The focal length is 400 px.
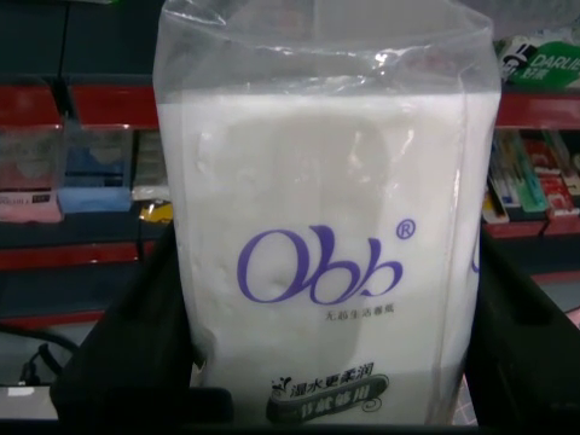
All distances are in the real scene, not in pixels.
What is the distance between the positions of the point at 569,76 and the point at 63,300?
42.57 inches

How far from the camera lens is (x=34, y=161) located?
2.225 feet

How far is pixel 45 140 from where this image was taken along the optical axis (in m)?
0.695

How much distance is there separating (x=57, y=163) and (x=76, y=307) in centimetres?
44.8

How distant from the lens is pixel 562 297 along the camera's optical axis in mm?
1289

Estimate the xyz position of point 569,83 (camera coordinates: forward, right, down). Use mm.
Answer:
(416, 294, -141)

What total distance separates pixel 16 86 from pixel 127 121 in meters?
0.087

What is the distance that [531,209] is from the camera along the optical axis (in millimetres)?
848

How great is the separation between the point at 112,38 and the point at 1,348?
97.7 cm

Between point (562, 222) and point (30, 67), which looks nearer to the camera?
point (30, 67)

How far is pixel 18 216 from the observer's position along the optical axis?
658 mm

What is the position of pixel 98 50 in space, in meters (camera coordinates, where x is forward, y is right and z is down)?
(0.336, -0.165, -0.144)

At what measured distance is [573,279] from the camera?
49.66 inches

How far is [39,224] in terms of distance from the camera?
0.670 metres

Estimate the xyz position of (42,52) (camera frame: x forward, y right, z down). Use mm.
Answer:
(326, -208, -138)

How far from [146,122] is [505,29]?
1.122ft

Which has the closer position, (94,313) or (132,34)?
(132,34)

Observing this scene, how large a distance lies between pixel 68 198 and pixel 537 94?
698mm

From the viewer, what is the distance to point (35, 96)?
1.059ft

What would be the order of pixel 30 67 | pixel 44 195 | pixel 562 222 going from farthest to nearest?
pixel 562 222
pixel 44 195
pixel 30 67

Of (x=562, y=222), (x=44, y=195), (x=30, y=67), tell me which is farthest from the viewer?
(x=562, y=222)

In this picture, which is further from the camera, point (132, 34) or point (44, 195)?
point (44, 195)

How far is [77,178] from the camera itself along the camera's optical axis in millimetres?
679
